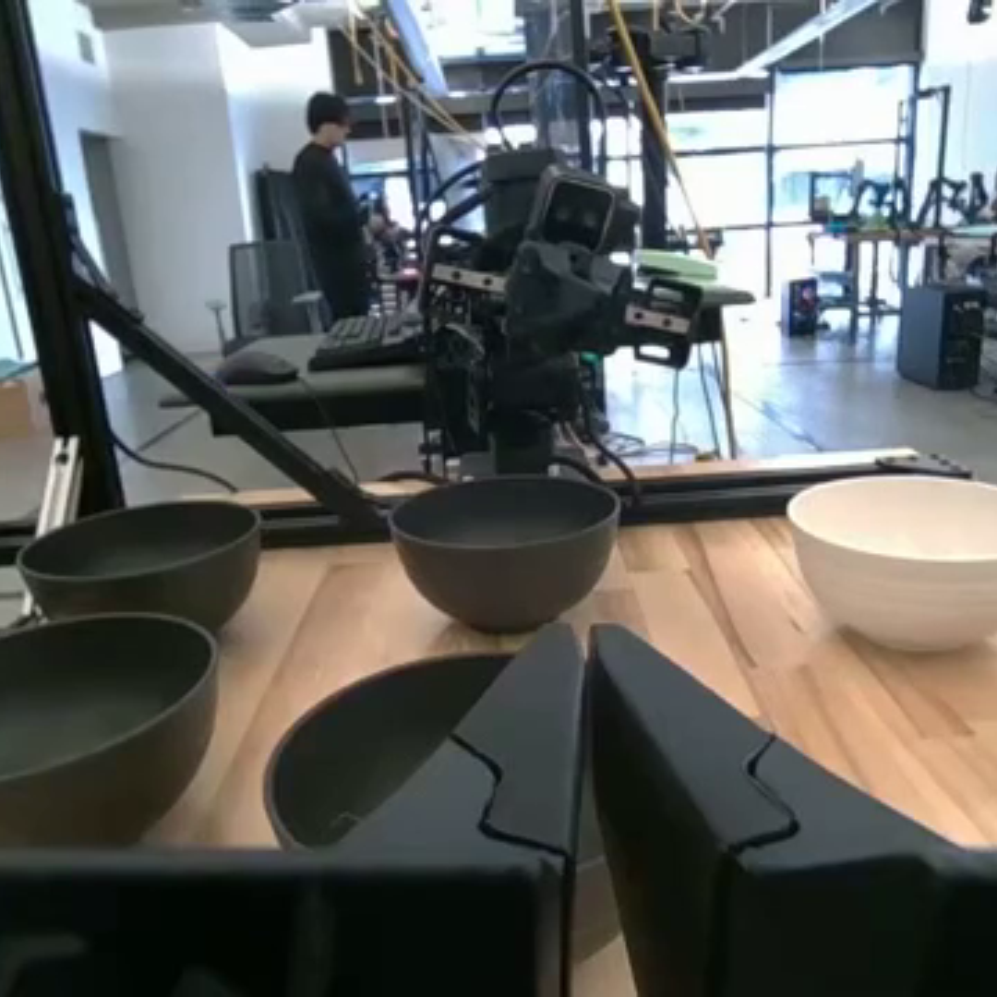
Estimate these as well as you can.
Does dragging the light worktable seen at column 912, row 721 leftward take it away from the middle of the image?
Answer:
no
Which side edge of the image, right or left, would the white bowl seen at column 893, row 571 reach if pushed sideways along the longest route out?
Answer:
left
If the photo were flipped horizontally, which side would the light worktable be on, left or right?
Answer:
left
